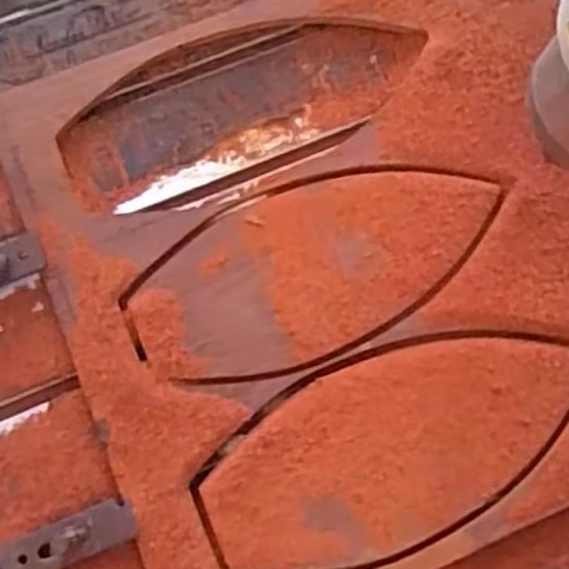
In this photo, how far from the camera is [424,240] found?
658 millimetres

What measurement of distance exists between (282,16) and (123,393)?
1.087 feet

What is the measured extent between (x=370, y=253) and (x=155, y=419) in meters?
0.200

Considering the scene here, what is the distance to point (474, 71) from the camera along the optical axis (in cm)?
68.7

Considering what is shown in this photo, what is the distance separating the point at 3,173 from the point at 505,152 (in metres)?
0.398

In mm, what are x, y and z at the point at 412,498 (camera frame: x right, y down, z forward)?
(88, 146, 617)

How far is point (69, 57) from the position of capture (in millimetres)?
689

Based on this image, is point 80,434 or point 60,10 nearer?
point 80,434

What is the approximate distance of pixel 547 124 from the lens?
0.520 metres

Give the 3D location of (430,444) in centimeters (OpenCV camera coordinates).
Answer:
(10.2, 11.0, 62.4)

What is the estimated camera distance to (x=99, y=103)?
0.677 metres

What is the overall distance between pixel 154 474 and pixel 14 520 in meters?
0.102

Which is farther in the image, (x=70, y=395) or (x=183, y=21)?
(x=183, y=21)

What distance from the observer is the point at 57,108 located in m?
0.668

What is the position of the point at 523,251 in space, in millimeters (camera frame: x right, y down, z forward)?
(180, -26, 654)

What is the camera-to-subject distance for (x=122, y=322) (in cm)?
63.3

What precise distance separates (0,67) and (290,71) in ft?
0.791

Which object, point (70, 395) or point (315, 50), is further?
point (315, 50)

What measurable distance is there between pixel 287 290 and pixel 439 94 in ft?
0.666

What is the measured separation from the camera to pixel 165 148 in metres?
0.680

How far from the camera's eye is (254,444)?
62.1 centimetres
